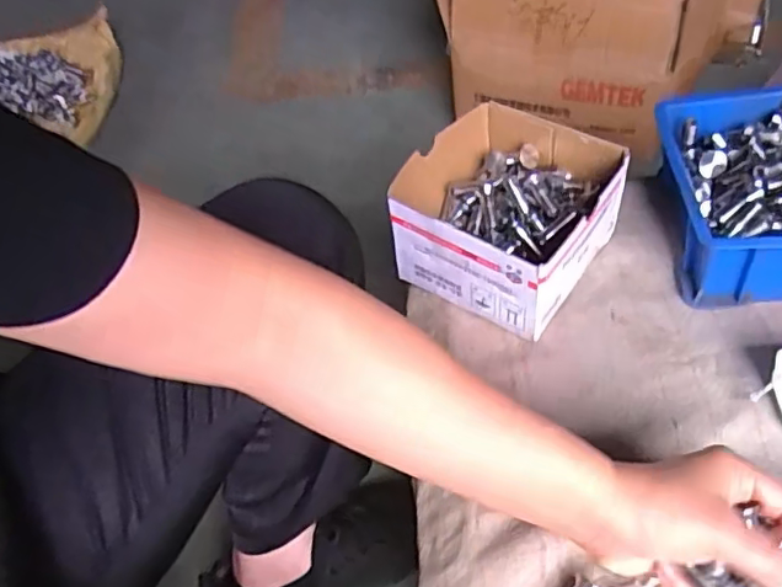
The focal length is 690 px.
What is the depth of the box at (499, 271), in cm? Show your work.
Edge pixels: (404, 163), (598, 254)
Real size ~ 16.6 cm
Size in the image = sqrt((598 - 404)**2 + (254 - 163)**2) = 214 px
Depth = focal length * real size / size in the image = 690 * 16.6 / 214 = 53.5 cm
